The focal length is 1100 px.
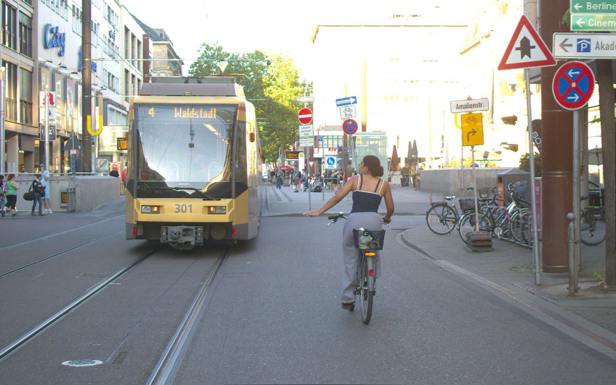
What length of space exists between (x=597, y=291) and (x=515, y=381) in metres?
6.66

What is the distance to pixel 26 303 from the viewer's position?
13.0 meters

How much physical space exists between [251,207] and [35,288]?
20.5ft

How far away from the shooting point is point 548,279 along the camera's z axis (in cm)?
1581

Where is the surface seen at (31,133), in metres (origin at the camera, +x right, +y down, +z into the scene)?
(-16.51, -3.30, 66.15)

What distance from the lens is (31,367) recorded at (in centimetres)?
880

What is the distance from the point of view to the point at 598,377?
8606mm

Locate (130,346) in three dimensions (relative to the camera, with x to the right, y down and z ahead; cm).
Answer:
(-155, 138, 973)

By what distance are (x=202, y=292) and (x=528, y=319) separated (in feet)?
14.7

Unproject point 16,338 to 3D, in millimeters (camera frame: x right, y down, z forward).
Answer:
(-2700, 1394, 10258)

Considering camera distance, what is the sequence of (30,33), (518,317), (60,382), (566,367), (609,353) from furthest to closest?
(30,33) → (518,317) → (609,353) → (566,367) → (60,382)

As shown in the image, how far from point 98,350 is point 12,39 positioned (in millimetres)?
54623

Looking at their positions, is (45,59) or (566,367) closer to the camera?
(566,367)

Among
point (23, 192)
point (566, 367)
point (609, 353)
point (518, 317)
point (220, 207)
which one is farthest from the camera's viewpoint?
point (23, 192)

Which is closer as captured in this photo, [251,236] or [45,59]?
[251,236]

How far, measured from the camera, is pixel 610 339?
10.7m

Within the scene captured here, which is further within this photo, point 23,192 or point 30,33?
point 30,33

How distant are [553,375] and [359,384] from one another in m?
1.61

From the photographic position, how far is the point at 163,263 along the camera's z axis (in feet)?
61.2

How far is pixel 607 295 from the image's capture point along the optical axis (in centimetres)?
1390

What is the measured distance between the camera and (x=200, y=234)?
19.3 metres

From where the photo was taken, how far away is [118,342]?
9986mm

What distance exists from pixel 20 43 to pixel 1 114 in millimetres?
7613
